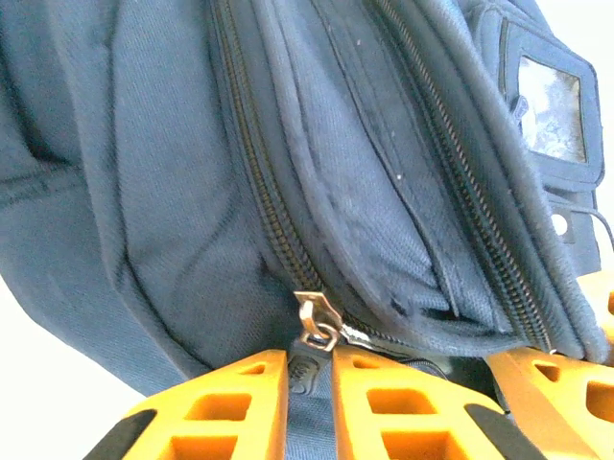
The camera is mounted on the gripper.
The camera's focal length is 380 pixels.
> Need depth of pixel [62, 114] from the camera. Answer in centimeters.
11.1 cm.
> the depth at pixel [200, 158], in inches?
It's about 3.6 in away.
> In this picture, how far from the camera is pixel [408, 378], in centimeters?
I'd estimate 7.3 cm.
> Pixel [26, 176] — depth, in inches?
Close to 4.6 in.
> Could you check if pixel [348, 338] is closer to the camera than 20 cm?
Yes
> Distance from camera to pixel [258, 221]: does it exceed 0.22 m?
No
